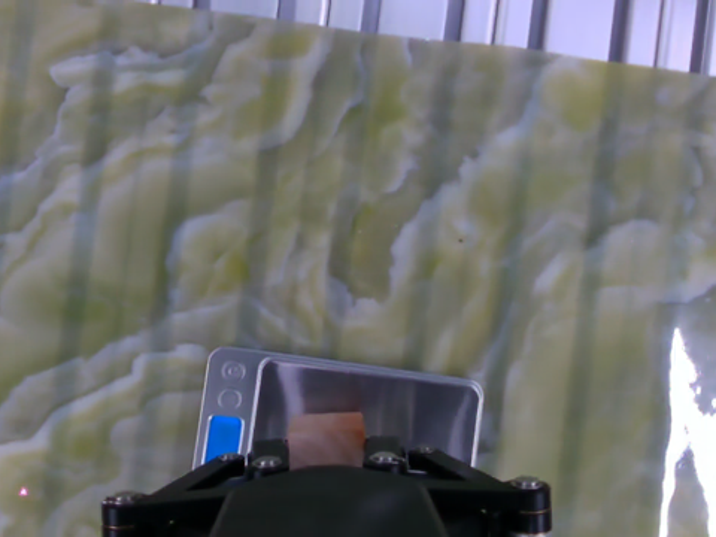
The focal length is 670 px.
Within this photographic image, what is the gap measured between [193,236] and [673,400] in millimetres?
242

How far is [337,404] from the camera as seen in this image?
30.3cm

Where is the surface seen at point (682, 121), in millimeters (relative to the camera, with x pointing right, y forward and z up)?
(155, 331, 70)

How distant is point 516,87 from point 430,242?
0.084 meters

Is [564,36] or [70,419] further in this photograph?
[564,36]

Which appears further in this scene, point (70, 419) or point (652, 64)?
point (652, 64)

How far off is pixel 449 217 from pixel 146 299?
0.148 meters

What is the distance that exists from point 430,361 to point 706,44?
20.3 centimetres

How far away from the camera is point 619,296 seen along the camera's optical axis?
0.328 metres

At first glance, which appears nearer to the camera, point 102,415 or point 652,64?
point 102,415

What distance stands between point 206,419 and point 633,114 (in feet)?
0.810

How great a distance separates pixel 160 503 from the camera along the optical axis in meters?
0.128

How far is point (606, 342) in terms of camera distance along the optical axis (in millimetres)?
327

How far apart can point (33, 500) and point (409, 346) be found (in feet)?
0.620

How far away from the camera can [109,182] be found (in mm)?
312

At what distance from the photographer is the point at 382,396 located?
0.998 feet

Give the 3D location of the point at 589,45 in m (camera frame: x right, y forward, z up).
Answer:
(0.111, 0.330, 0.106)

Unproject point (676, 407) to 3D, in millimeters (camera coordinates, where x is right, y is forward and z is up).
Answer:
(152, 329, -67)

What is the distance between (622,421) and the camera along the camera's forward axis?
0.327 meters

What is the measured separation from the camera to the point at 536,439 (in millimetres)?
324

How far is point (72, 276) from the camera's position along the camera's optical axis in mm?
310
